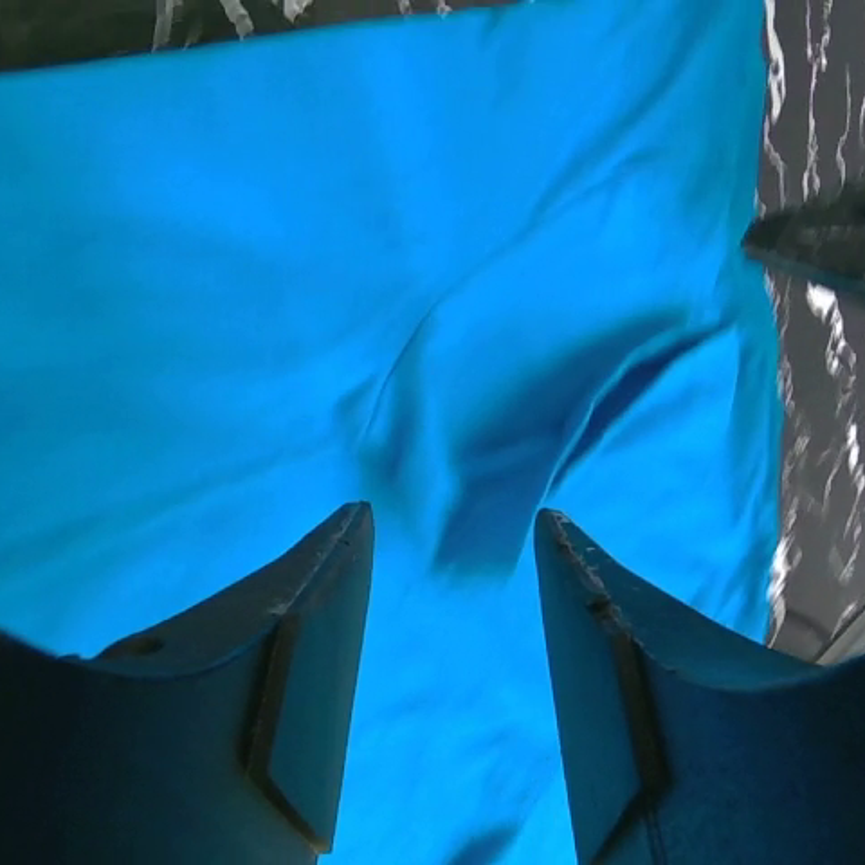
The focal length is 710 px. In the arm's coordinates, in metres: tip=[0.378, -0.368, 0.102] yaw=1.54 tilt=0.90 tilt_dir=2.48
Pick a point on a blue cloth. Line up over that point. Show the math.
Blue cloth: at (226, 292)
Where the gripper would land: (290, 461)
Offset right in the picture ≈ -0.019 m
Offset up in the picture ≈ 0.049 m
Picture right, in the arm's axes = (cos(yaw), sin(yaw)) = (cos(1.54), sin(1.54)) = (0.031, 1.000)
Picture up, in the arm's axes = (-sin(yaw), cos(yaw)) = (-1.000, 0.031)
Move = offset right × picture right + offset up × picture up = -0.019 × (0.031, 1.000) + 0.049 × (-1.000, 0.031) = (-0.050, -0.017) m
Target = tip + move = (0.378, -0.368) + (-0.050, -0.017) = (0.328, -0.385) m
Distance to move = √((-0.050)² + (-0.017)²) = 0.053 m
Lined up before the move (within 0.02 m)? 0.053 ≥ 0.02, so no
